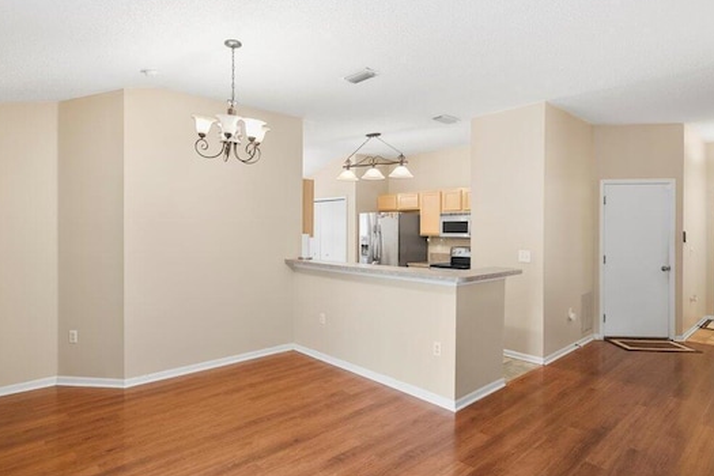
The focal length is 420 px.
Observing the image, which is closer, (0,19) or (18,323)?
(0,19)

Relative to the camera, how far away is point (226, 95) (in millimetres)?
4087

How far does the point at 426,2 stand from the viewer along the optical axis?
244 cm

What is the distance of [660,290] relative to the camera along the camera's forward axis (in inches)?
219

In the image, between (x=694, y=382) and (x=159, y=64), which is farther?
(x=694, y=382)

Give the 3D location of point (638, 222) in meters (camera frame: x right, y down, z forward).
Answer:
(3.56, -0.19, 5.64)

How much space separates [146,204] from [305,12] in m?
2.26

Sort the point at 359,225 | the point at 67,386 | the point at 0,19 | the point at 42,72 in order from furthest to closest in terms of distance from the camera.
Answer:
the point at 359,225 > the point at 67,386 > the point at 42,72 > the point at 0,19

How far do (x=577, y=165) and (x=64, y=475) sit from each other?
565cm

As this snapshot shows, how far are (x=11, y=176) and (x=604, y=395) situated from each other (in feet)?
17.6

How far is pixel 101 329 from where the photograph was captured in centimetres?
364

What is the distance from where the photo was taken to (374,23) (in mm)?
2681

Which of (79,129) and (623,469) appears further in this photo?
(79,129)

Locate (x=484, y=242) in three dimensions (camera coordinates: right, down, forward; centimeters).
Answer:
(148, 6, 506)

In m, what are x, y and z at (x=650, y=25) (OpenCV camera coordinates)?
(1.85, -1.35, 2.86)

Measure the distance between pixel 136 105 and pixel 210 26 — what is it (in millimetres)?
1472

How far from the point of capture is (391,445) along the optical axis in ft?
9.02

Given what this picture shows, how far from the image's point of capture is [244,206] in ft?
14.6

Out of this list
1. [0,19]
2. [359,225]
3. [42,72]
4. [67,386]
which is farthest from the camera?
[359,225]

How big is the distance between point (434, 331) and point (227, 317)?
2137 millimetres

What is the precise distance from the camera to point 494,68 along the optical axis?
353 centimetres

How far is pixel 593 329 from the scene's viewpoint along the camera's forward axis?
18.6ft

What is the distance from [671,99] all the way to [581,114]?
0.82 meters
